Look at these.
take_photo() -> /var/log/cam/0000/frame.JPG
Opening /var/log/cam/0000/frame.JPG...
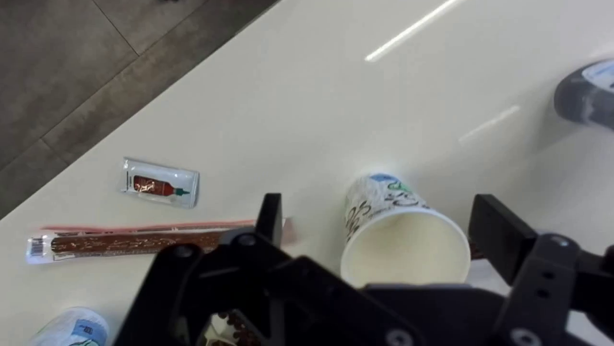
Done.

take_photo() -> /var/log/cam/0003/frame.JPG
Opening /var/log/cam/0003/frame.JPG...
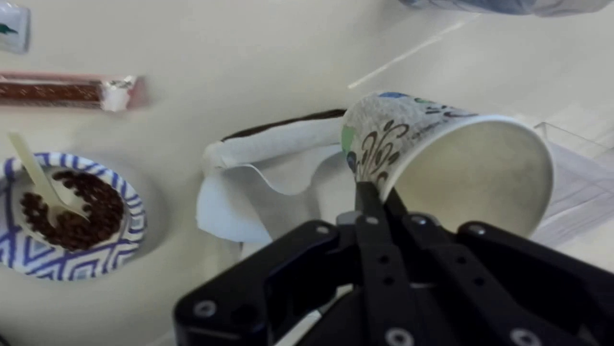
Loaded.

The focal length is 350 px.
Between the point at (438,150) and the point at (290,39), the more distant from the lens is the point at (290,39).
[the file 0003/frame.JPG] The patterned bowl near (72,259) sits 15.1 inches from the camera.
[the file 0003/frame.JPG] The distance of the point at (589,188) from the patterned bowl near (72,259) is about 22.7 inches.
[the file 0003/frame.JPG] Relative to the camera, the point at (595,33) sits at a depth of 17.3 inches.
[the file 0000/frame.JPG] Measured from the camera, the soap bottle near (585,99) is 10.8 inches away.
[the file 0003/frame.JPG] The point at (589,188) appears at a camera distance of 15.5 inches.
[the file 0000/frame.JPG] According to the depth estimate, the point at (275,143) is 12.8 inches from the camera.
